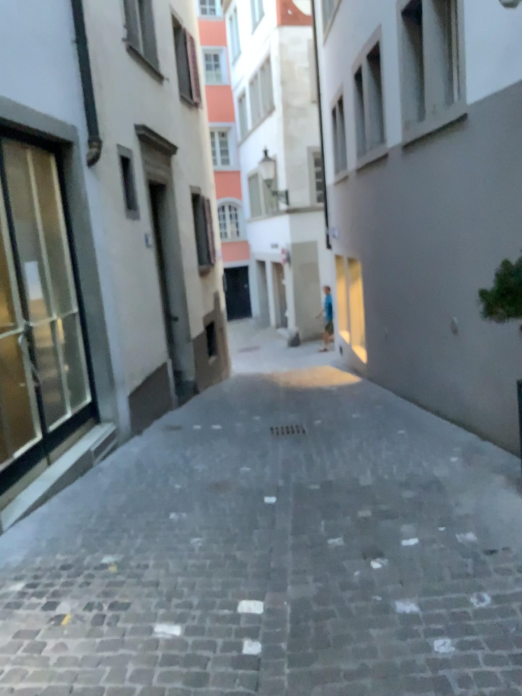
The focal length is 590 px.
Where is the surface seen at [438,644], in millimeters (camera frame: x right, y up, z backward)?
(658, -1125, -2174)

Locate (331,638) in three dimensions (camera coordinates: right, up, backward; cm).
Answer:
(28, -117, -229)

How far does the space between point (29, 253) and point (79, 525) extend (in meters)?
2.14

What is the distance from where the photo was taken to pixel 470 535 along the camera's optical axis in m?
3.09

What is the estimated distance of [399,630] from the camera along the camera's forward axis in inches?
90.3

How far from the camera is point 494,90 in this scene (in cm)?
432

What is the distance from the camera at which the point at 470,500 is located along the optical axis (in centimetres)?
362

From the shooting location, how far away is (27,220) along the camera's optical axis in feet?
14.8

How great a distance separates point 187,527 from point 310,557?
85 cm

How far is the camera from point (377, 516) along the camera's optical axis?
11.5 feet

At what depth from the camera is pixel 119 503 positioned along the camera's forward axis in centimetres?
402

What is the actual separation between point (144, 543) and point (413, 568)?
4.86 feet

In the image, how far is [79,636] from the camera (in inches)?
94.4

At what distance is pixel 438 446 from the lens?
490 cm

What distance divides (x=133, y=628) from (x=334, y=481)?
2143mm

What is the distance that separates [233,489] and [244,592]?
5.04 feet

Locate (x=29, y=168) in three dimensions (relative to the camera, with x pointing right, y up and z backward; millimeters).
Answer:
(-1805, 1349, -4613)

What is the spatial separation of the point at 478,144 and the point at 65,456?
163 inches
